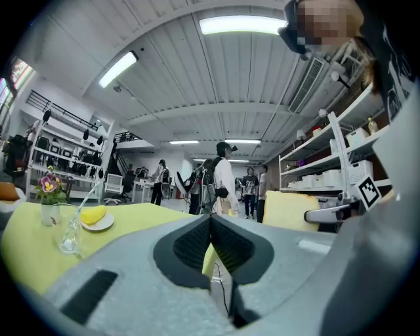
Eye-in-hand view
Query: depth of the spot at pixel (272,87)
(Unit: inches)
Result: The spot at pixel (272,87) sits about 60.3 inches away.
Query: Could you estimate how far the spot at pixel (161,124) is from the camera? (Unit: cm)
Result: Roughly 332.2 centimeters.
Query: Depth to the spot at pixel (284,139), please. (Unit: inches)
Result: It's roughly 135.2 inches from the lens.
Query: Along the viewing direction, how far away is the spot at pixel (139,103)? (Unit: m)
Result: Roughly 2.222 meters.
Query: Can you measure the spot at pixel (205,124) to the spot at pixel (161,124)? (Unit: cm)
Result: Approximately 162.8 centimeters.
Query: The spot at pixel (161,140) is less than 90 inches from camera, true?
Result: No
